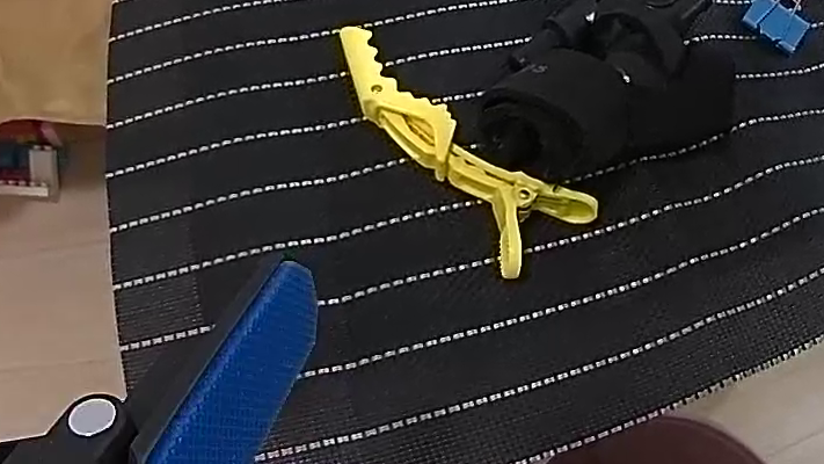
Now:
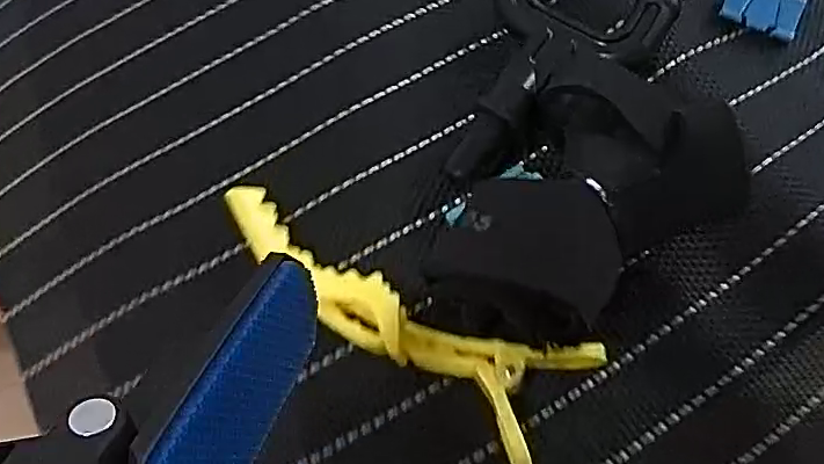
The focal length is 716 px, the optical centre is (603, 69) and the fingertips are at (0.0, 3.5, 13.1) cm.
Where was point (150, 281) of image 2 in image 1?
[251, 80]
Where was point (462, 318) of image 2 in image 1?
[502, 142]
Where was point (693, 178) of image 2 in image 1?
[691, 99]
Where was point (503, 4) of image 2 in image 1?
out of view
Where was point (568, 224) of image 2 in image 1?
[598, 89]
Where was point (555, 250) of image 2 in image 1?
[586, 99]
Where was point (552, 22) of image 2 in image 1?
out of view
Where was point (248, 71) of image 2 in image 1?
out of view
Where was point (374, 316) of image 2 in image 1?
[433, 132]
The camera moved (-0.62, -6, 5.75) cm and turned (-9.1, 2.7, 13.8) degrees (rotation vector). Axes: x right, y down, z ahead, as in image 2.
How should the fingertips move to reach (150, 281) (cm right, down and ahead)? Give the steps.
Same point in image 1: (251, 80)
Lens distortion: too large to triangulate
Depth by eye ≈ 16.4 cm
Right of the camera ≈ -12.6 cm
Down from the camera ≈ 5.9 cm
Offset = (right, down, depth) - fingertips = (-12.6, 5.9, 16.4) - (0.0, 3.5, 13.1) = (-12.6, 2.4, 3.3) cm
Is that point where the fingertips would close? no
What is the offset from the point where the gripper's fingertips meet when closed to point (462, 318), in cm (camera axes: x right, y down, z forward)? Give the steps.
Same point in image 1: (502, 142)
Lens distortion: small
Corrected for the turn = (502, 142) rotated by (9.1, -2.7, -13.8) degrees = (475, 55)
Parallax in y = 55 - 318 = -263 px
Pixels from centre = 55 - 69 = -14 px
Depth = (focal length · move down - pixels from centre · move ahead) / parallax = (716 · (-6) - (-14) · 5.75) / (-263) = (-4296 - (-80.5)) / (-263) = -4215.5 / (-263) = 16.0 cm
Right of the camera ≈ -3.3 cm
Down from the camera ≈ 5.9 cm
Offset = (right, down, depth) - fingertips = (-3.3, 5.9, 16.0) - (0.0, 3.5, 13.1) = (-3.3, 2.4, 2.9) cm
Is that point where the fingertips would close? no
